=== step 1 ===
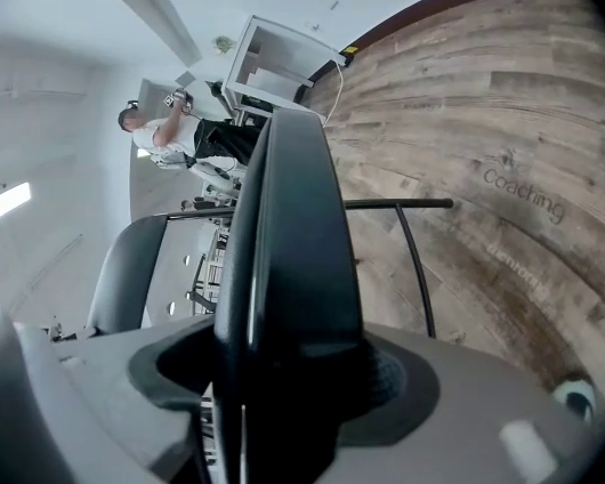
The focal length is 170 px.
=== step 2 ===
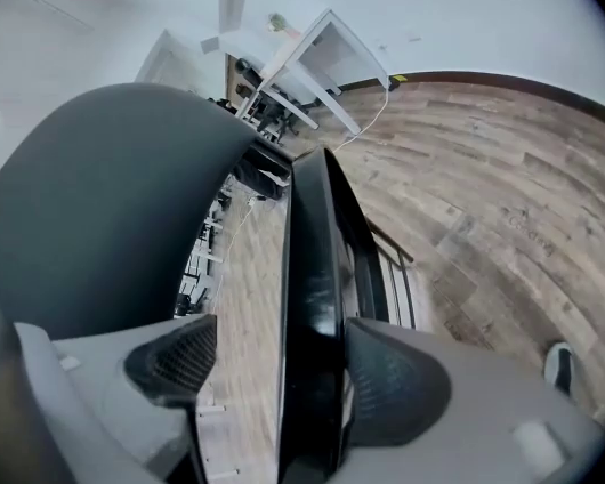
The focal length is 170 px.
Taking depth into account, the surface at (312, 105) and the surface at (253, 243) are 2.059 metres apart.
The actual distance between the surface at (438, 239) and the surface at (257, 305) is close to 1.473 metres.
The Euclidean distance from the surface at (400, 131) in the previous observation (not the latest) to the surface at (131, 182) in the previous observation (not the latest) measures 3.308 metres.
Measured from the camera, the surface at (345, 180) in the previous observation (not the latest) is 0.851 metres away.
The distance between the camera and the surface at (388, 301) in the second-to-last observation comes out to 0.527 metres.
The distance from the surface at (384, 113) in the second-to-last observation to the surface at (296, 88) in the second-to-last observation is 1.792 metres.
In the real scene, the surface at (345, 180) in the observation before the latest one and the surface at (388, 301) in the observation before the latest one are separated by 0.602 metres, point to point.
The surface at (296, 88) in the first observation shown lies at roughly 1.712 metres from the camera.
